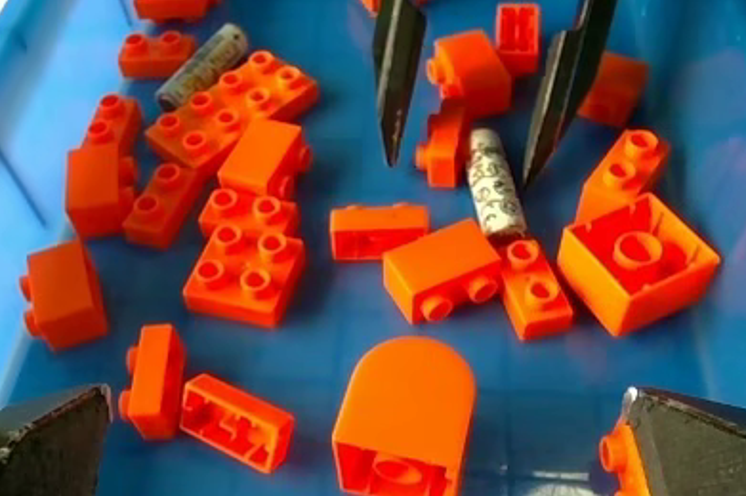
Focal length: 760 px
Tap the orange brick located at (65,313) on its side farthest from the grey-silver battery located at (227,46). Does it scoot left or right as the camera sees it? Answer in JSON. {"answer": "right"}
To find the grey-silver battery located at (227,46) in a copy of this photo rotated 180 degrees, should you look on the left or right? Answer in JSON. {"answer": "right"}
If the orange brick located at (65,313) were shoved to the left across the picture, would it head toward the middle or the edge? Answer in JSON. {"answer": "the edge"}
